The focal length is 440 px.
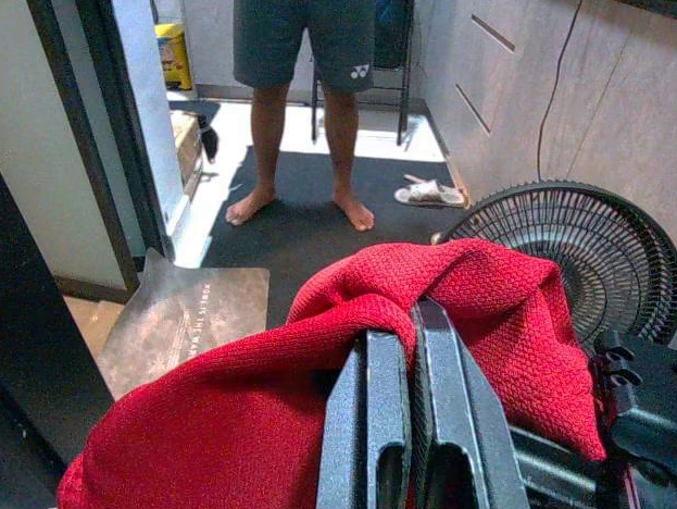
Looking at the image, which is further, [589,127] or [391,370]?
[589,127]

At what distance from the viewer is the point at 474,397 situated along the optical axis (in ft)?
0.242

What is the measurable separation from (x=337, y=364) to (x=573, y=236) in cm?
54.6

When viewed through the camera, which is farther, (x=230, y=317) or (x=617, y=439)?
(x=230, y=317)

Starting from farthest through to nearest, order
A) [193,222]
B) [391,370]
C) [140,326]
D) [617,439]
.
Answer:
[193,222]
[140,326]
[617,439]
[391,370]

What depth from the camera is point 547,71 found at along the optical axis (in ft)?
3.395

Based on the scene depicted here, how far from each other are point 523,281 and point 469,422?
0.050 metres

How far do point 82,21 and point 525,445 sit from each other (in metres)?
1.019

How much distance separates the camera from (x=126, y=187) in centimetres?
104.3

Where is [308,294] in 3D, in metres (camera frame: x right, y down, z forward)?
(-0.007, 0.010, 0.110)

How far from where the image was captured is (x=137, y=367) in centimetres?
95.7

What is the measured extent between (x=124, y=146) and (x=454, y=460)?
109.1 cm

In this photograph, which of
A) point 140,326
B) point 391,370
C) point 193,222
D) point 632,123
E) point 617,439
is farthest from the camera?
point 193,222

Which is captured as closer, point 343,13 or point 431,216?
point 343,13

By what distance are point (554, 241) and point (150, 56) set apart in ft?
3.216

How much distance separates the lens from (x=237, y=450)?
110 mm

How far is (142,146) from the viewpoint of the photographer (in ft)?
3.378

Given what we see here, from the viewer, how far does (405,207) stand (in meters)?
1.499

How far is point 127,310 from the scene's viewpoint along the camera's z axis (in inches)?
41.93

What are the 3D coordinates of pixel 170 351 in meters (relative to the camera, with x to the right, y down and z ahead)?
(-0.376, 0.218, 0.995)

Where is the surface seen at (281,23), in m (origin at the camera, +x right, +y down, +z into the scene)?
(-0.138, -0.565, 1.080)

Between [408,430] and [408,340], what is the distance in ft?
0.062

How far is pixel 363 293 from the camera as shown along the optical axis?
0.099 m
